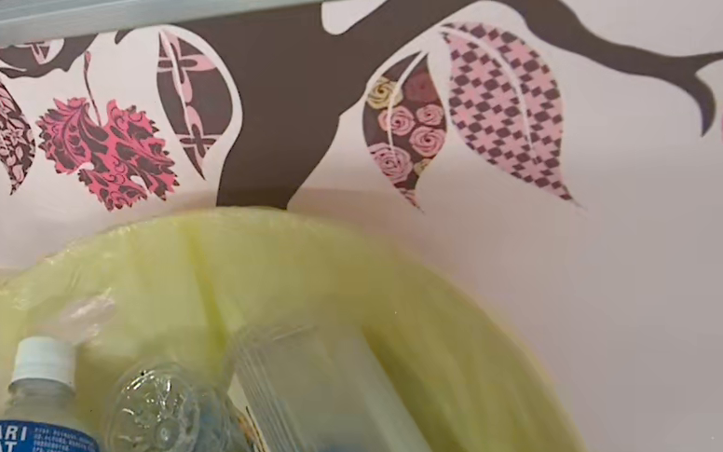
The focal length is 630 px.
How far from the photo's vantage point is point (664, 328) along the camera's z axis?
34.4 cm

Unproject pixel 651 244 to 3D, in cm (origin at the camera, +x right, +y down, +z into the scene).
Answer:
(10.8, 0.5, 31.5)

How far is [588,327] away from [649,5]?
0.15 m

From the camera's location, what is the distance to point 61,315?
0.947ft

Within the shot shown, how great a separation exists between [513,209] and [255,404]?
138mm

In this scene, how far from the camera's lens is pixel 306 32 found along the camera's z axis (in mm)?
262

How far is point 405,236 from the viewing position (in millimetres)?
334

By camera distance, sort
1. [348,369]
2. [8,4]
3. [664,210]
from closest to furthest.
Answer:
[8,4] < [348,369] < [664,210]

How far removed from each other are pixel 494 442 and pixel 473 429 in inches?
0.59

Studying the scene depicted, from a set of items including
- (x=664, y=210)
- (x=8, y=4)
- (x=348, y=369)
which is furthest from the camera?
(x=664, y=210)

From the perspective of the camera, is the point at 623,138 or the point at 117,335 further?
the point at 117,335

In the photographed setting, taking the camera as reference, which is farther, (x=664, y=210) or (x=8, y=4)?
(x=664, y=210)

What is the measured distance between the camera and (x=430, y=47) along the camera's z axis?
0.26 metres

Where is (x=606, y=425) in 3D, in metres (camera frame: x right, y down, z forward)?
(0.112, 0.093, 0.393)

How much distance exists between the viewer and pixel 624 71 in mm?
262

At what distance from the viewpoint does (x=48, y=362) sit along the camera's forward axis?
0.904 feet

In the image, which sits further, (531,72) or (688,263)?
(688,263)

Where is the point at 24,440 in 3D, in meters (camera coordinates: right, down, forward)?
(-0.138, 0.086, 0.240)

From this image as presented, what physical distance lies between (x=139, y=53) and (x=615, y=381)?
27.4cm

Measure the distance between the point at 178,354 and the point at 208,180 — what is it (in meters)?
0.09

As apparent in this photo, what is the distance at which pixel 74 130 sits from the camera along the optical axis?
318 millimetres

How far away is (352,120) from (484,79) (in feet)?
0.18

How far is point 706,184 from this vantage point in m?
0.29
